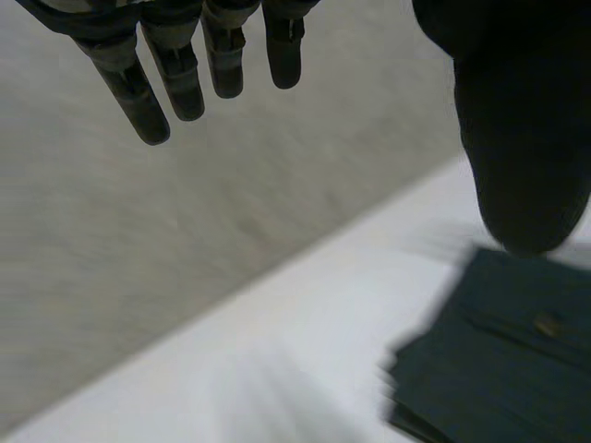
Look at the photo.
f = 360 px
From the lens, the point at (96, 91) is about 553 mm away.
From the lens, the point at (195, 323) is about 666 mm away.
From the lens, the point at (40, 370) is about 586 mm away.
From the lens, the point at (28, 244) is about 551 mm away.
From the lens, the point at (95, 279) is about 599 mm away.
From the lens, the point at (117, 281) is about 614 mm away.
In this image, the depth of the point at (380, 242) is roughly 663 mm.
